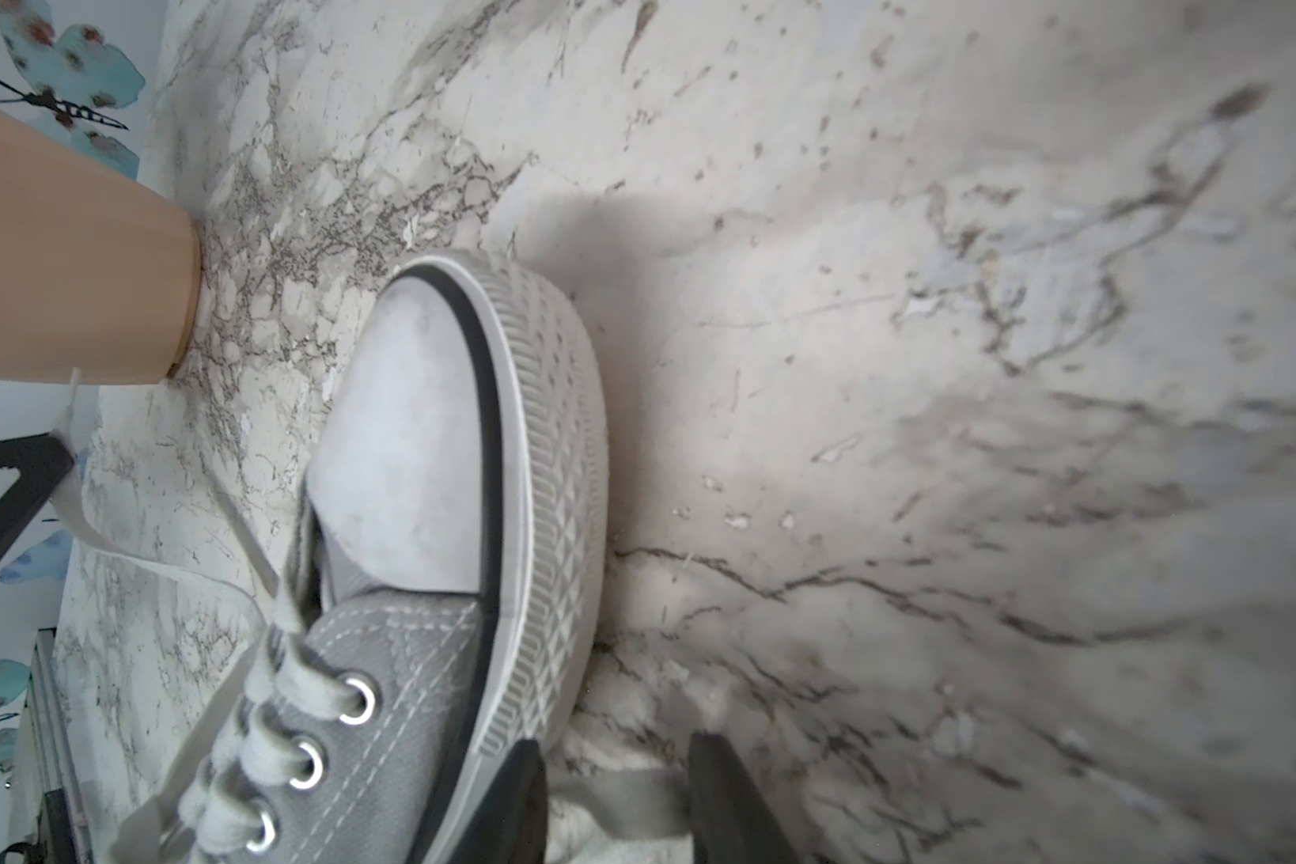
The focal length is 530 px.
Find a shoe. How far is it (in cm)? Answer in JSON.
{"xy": [418, 657], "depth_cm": 9.4}
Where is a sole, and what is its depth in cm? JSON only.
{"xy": [550, 400], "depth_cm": 9.4}
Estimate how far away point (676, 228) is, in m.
0.115
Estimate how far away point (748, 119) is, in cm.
10.7
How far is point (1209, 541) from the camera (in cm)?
6.4
